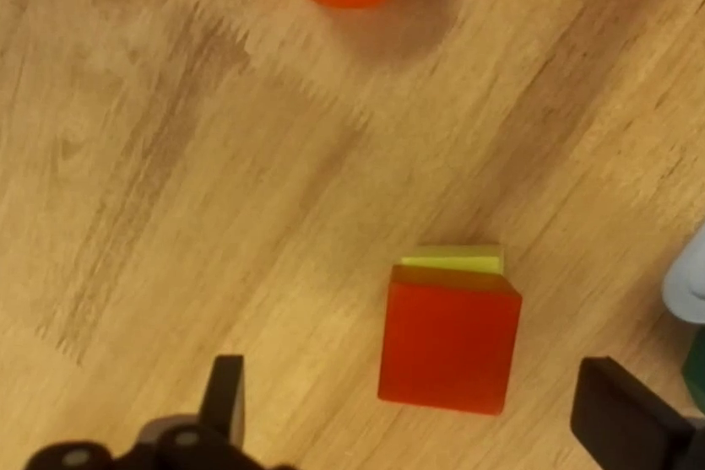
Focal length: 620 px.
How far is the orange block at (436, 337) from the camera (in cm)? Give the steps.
True span ≈ 3.2 cm
Opposite edges: (385, 331), (513, 347)
Span in pixels = sqrt((513 - 385)^2 + (347 - 331)^2) = 129 px
Distance from the camera = focal length * true span / span in pixels = 620 * 3.2 / 129 = 15.4 cm
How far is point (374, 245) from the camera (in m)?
0.210
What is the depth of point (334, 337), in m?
0.220
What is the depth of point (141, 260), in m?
0.225
